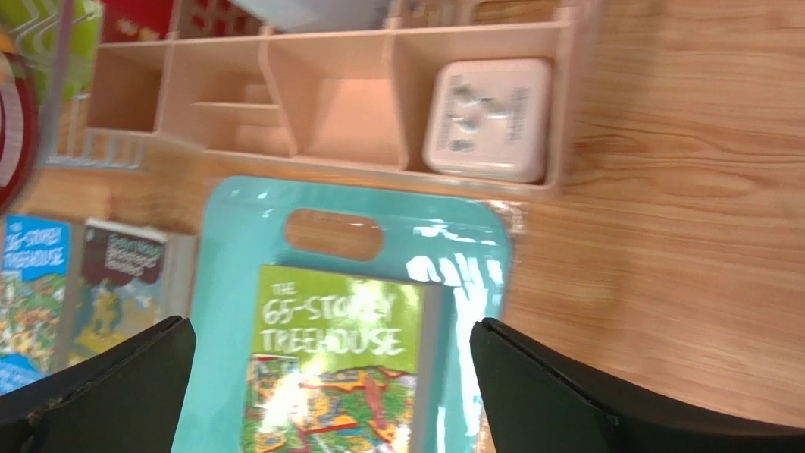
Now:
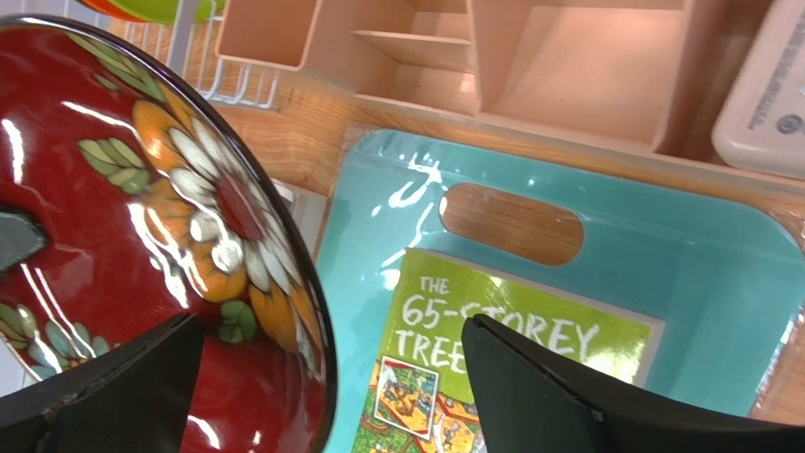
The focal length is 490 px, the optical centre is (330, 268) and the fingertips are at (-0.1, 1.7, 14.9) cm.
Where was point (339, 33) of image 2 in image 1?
[183, 105]
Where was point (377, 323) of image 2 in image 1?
[246, 329]
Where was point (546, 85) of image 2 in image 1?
[337, 133]
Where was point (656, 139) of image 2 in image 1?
[401, 162]
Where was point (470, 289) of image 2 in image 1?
[310, 286]
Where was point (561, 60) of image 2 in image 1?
[344, 115]
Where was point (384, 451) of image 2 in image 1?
[266, 432]
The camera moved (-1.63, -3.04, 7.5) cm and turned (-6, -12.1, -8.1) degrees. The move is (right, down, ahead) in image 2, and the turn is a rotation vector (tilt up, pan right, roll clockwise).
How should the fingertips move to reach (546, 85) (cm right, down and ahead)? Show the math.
Match in image 1: (337, 133)
Lens distortion: small
With the camera's turn undone = (337, 133) rotated by (6, 12.1, 8.1) degrees = (469, 81)
Shift in x = 469 − 546 = -77 px
Pixels from centre = 469 − 330 = 139 px
Depth = (focal length × move right − pixels from centre × move ahead) / shift = (490 × (-1.63) − 139 × 7.5) / (-77) = (-798.7 − 1042.5) / (-77) = -1841.2 / (-77) = 23.9 cm
Right of the camera = (x − centre x) × depth / focal length = (546 − 330) × 23.9 / 490 = 10.5 cm
Down from the camera = (y − centre y) × depth / focal length = (85 − 268) × 23.9 / 490 = -8.9 cm
Offset = (right, down, depth) − fingertips = (10.5, -8.9, 23.9) − (-0.1, 1.7, 14.9) = (10.6, -10.6, 9.0) cm
Would the fingertips close on that exact spot? no
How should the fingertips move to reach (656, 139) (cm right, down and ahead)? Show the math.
Match in image 1: (401, 162)
Lens distortion: small
With the camera's turn undone = (401, 162) rotated by (6, 12.1, 8.1) degrees = (535, 119)
Shift in x = 535 − 656 = -121 px
Pixels from centre = 535 − 330 = 205 px
Depth = (focal length × move right − pixels from centre × move ahead) / shift = (490 × (-1.63) − 205 × 7.5) / (-121) = (-798.7 − 1537.5) / (-121) = -2336.2 / (-121) = 19.3 cm
Right of the camera ≈ 13.0 cm
Down from the camera ≈ -5.1 cm
Offset = (right, down, depth) − fingertips = (13.0, -5.1, 19.3) − (-0.1, 1.7, 14.9) = (13.1, -6.8, 4.4) cm
Would the fingertips close on that exact spot? no
